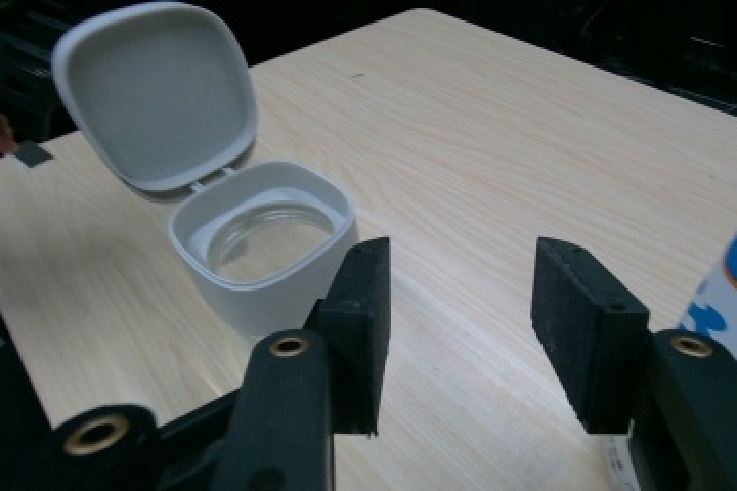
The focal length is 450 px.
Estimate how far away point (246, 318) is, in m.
0.189
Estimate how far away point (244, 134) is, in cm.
23.3
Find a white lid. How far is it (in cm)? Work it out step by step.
Location: (150, 66)
Endpoints: (81, 130), (240, 50)
Span in pixels = √((240 - 81)² + (130 - 50)²) = 178 px
Physical span ≈ 7.4 cm
Distance = focal length · physical span / span in pixels = 450 · 7.4 / 178 = 18.7 cm
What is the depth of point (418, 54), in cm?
55.6
